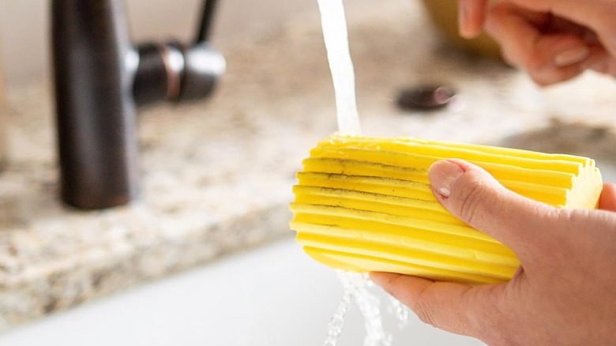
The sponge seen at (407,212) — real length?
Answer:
approx. 15.5 cm
